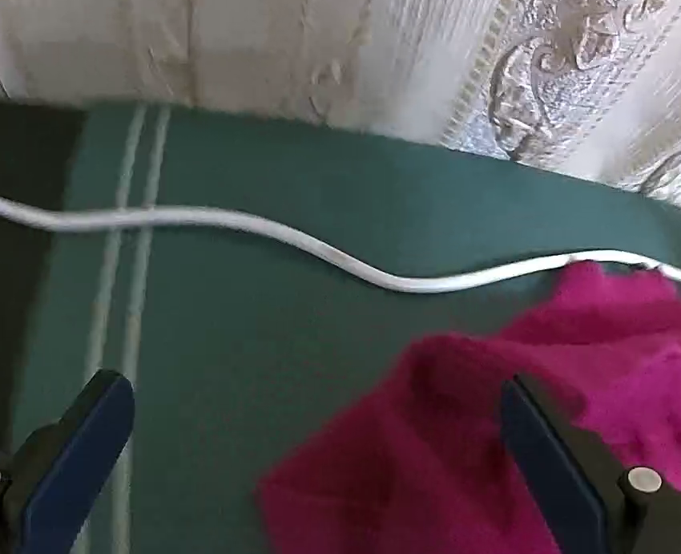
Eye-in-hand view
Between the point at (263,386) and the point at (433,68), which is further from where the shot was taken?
the point at (433,68)
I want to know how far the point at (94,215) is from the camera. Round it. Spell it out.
twenty-one centimetres
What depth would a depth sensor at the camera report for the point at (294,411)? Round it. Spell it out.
nineteen centimetres
